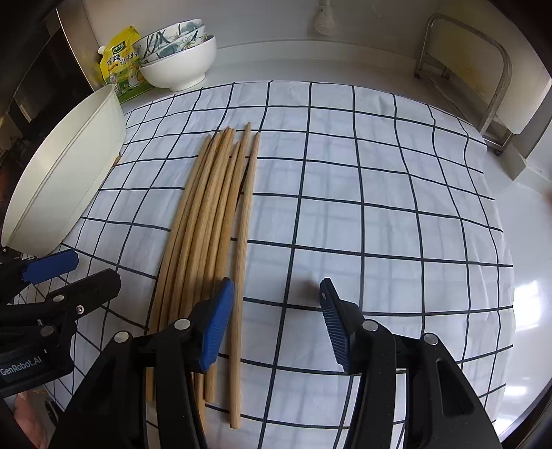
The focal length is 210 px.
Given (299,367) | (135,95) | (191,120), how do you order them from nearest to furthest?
(299,367), (191,120), (135,95)

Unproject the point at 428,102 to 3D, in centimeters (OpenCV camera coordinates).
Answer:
(24.1, -21.3, 22.3)

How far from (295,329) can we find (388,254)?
0.079 metres

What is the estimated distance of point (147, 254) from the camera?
0.145m

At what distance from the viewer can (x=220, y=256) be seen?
0.137m

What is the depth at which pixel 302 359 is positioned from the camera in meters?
0.110

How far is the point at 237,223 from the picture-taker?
150 mm

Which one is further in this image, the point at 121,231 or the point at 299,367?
the point at 121,231

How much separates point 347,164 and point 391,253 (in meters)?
0.083

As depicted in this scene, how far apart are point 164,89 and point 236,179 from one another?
323mm

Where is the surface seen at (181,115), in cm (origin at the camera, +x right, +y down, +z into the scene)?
(-12.0, -15.1, 21.5)

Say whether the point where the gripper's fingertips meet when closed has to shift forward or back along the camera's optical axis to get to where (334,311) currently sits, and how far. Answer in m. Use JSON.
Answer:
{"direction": "back", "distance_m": 0.039}

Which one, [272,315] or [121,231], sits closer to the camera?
[272,315]

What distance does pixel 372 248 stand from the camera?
0.135 m

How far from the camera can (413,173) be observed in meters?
0.159

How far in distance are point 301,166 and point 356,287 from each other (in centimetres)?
10.5

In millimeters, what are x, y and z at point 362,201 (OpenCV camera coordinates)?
(64, -25, 150)

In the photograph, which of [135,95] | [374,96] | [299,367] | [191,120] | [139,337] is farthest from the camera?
[135,95]

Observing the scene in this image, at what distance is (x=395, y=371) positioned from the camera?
51mm

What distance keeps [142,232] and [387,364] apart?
18.5 cm

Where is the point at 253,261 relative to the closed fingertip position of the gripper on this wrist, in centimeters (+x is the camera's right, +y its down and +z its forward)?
(-1.7, -2.0, 0.8)

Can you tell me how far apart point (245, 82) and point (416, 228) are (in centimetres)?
24.1

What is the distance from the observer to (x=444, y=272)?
0.119m

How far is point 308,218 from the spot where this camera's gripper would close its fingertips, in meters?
0.056

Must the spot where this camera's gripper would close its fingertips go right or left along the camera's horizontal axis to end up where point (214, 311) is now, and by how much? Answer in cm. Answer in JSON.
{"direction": "left", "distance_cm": 2.9}

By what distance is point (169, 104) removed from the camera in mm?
227

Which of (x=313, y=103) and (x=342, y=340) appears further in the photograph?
(x=313, y=103)
